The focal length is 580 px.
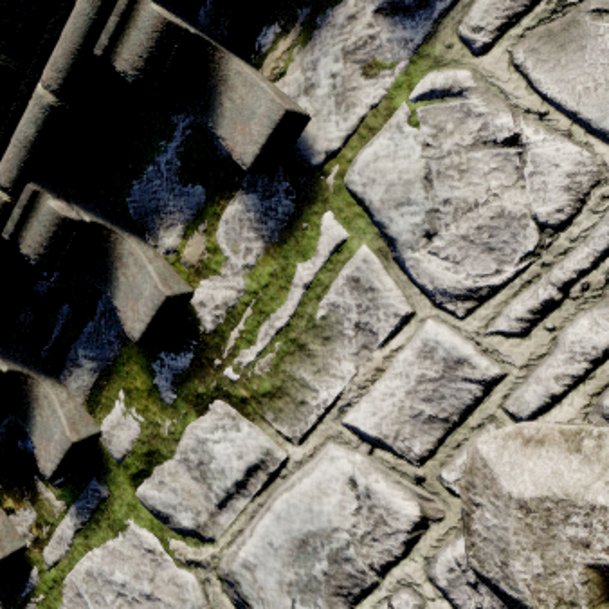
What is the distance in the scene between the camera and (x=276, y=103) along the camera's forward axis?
7.30ft

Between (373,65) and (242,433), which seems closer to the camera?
(373,65)

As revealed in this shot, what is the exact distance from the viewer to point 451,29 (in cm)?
203

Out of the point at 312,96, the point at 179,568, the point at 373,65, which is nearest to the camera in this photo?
the point at 373,65

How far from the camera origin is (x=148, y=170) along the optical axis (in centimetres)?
280

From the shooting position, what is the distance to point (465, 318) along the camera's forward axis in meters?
2.19

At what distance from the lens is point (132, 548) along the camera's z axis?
323cm

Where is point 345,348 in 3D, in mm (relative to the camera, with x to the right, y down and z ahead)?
(180, 174, 2457)

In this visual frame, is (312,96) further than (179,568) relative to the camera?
No

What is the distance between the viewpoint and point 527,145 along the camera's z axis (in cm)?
198

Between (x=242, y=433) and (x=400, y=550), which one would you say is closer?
(x=400, y=550)

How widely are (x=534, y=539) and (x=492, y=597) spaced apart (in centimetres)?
40

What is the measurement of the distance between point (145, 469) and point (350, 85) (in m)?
2.16

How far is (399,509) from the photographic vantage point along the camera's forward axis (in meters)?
2.46

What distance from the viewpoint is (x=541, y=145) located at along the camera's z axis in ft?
6.41

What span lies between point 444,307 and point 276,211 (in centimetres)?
83

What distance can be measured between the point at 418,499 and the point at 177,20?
217cm

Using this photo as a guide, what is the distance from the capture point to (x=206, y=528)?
2971 millimetres

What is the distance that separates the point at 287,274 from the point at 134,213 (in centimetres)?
90

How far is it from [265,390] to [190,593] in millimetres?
1189

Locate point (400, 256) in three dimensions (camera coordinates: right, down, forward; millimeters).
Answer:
(392, -200, 2271)

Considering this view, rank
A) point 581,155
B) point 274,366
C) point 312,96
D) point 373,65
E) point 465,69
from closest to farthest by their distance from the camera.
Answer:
point 581,155 → point 465,69 → point 373,65 → point 312,96 → point 274,366

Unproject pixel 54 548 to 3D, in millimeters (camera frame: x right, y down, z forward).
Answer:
(-1393, 1354, 3530)
